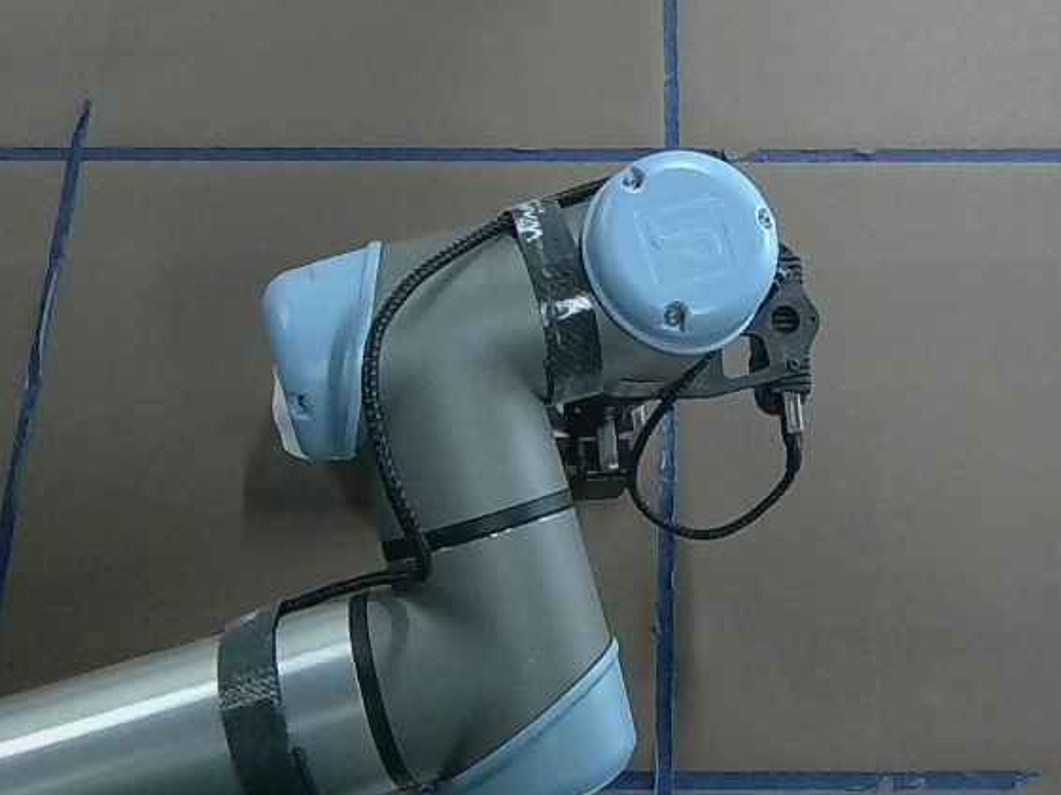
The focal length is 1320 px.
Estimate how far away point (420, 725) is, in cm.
48.1
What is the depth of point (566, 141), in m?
0.900
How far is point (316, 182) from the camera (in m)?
0.890
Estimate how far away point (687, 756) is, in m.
0.759
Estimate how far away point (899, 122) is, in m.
0.907
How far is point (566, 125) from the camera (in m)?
0.906
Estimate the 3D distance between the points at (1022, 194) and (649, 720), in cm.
41.9
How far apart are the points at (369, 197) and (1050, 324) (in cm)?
45.8
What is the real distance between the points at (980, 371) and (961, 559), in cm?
12.2
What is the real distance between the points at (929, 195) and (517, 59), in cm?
30.0
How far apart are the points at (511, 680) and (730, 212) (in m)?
0.192
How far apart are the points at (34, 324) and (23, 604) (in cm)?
17.9
